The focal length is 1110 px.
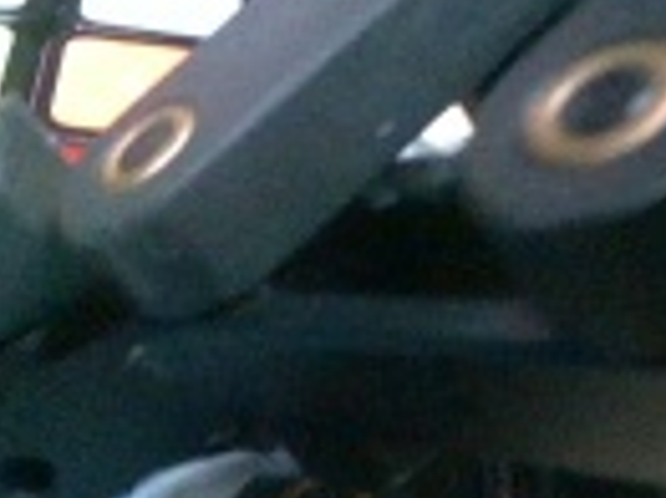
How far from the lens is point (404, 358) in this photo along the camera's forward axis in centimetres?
3.9

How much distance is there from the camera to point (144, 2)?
0.291 feet

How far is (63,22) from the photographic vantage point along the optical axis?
83mm

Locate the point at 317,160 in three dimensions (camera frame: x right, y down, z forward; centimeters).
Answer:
(0.0, -0.3, 3.9)

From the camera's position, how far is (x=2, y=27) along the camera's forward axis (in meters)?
0.08

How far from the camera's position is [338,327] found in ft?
0.13

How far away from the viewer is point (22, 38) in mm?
80

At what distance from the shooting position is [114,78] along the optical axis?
7.7cm

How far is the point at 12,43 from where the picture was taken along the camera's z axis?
0.08m

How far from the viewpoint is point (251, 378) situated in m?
0.04
